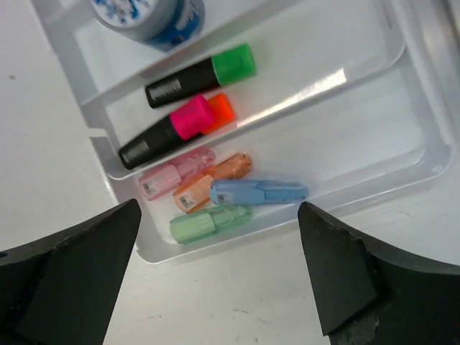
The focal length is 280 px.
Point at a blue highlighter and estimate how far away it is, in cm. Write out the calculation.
Location: (227, 192)
Opposite edges: (210, 192), (307, 192)
Size in pixels = 307 − 210 = 97 px
Real size ≈ 8.6 cm
Depth = focal length × real size / size in pixels = 280 × 8.6 / 97 = 24.8 cm
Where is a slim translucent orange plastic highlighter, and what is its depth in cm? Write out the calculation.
Location: (192, 195)
Opposite edges: (178, 205), (249, 159)
Size in pixels = √((249 − 178)² + (205 − 159)²) = 85 px
Real size ≈ 8.5 cm
Depth = focal length × real size / size in pixels = 280 × 8.5 / 85 = 28.0 cm
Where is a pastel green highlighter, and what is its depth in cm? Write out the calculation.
Location: (189, 228)
Opposite edges: (171, 233), (251, 210)
Size in pixels = √((251 − 171)² + (233 − 210)²) = 83 px
Real size ≈ 8.5 cm
Depth = focal length × real size / size in pixels = 280 × 8.5 / 83 = 28.7 cm
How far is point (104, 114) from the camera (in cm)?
29.1
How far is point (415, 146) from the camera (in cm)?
22.4
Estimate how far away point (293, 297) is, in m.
0.281
